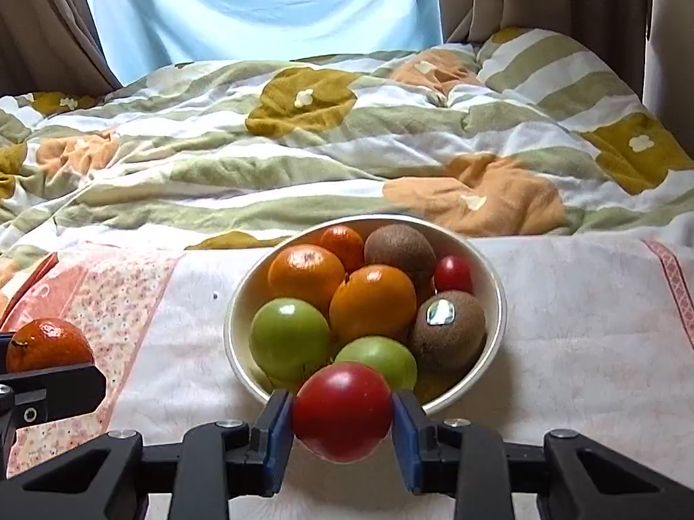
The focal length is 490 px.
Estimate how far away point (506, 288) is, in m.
0.383
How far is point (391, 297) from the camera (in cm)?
31.9
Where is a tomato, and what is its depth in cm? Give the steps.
Position in the image: (342, 411)
Edge pixels: (309, 449), (378, 373)
Apparent size = √((378 - 309)² + (449 - 373)²) = 103 px
Physical size ≈ 2.9 cm
Depth = focal length · physical size / apparent size = 490 · 2.9 / 103 = 13.8 cm
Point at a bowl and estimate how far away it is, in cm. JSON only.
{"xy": [494, 302], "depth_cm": 33.4}
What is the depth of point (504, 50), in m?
1.066
